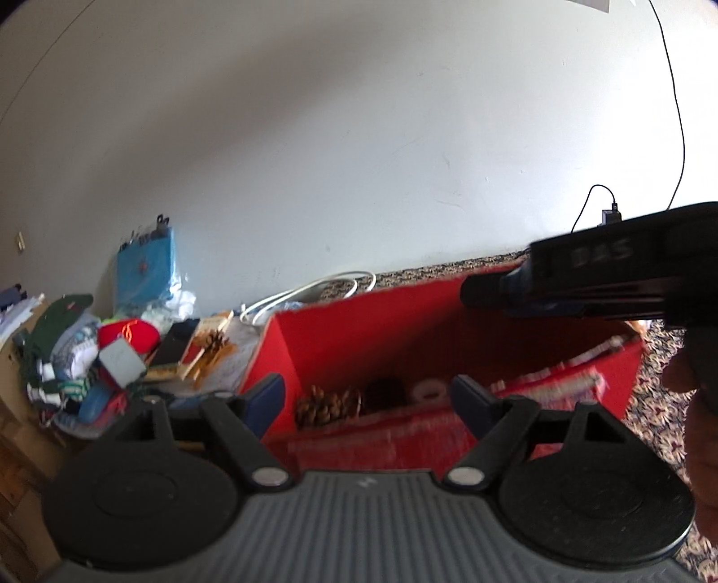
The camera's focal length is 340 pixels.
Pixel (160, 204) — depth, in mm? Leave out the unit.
727
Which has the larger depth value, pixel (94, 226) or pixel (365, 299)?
pixel (94, 226)
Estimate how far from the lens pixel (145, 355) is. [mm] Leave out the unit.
575
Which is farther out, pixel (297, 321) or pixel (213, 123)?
pixel (213, 123)
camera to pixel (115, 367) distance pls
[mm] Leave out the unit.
423
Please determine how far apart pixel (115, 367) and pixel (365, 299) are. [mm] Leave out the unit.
438
